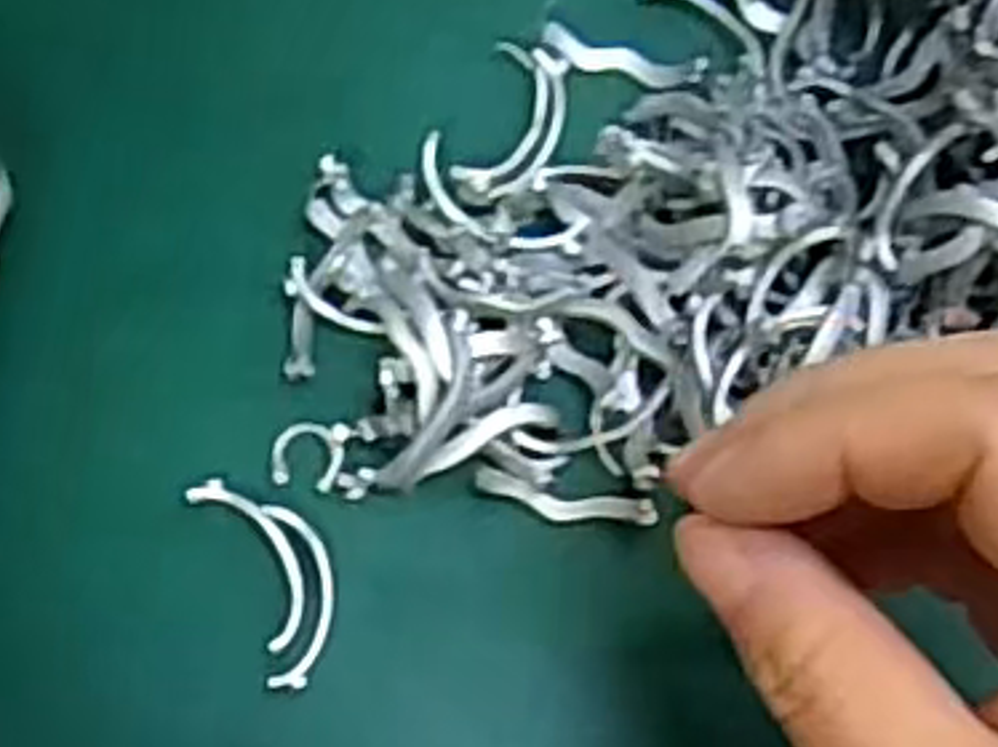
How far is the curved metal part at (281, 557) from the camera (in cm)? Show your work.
Edges: (210, 478), (296, 638)
True size ≈ 3.4 cm
Size in pixels = √((296 − 210)² + (638 − 478)²) = 182 px
Focal length ≈ 1480 px
Distance = focal length × true size ÷ size in pixels = 1480 × 3.4 ÷ 182 = 27.6 cm
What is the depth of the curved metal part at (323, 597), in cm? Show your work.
Edges: (291, 509), (293, 690)
True size ≈ 3.4 cm
Size in pixels = √((293 − 291)² + (690 − 509)²) = 181 px
Distance = focal length × true size ÷ size in pixels = 1480 × 3.4 ÷ 181 = 27.8 cm
